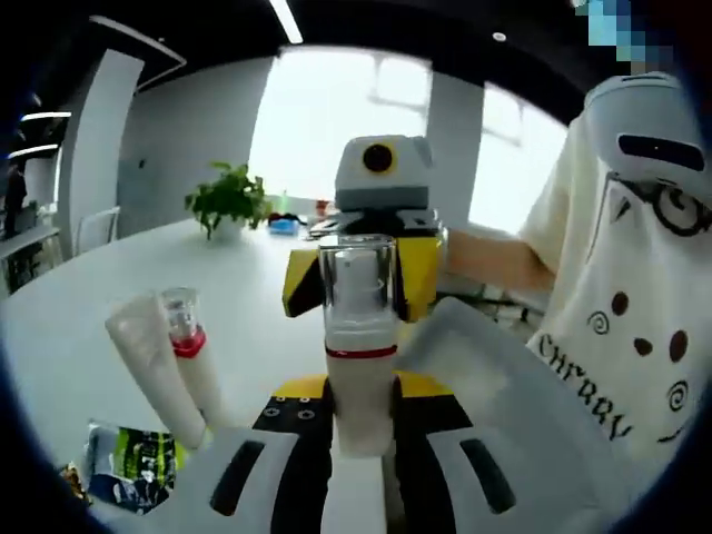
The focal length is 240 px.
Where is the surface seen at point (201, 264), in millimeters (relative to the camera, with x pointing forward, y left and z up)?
(620, 499, 7)

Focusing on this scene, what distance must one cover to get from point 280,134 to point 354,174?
2.427m

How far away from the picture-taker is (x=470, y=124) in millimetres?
2031

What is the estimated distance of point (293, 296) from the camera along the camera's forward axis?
8.0cm

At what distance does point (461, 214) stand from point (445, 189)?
32.2cm

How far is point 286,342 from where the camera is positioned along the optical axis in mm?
381

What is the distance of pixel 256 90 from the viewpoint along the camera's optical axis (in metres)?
1.866

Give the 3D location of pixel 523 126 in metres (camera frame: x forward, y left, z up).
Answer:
(1.956, -1.947, 1.682)

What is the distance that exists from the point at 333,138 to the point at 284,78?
3.161ft

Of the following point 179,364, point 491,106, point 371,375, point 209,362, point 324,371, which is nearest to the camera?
point 371,375

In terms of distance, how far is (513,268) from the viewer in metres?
0.303

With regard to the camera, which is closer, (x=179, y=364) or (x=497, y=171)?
(x=179, y=364)

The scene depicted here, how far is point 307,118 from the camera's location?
2.028 meters

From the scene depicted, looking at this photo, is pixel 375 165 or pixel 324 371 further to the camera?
pixel 324 371

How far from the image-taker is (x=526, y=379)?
15.8cm

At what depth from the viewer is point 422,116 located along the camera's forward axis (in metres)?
2.055

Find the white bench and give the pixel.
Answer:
(100, 302)

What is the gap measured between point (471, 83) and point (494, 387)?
9.743 ft
